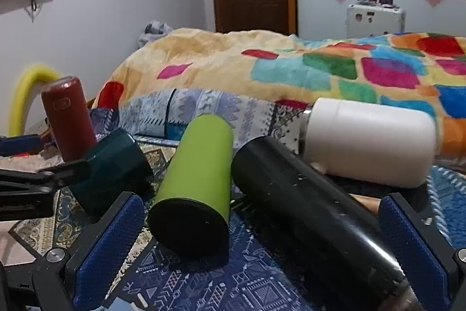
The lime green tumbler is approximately 57 millimeters in width.
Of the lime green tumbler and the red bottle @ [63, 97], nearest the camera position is the lime green tumbler.
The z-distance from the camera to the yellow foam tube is 1038 millimeters.
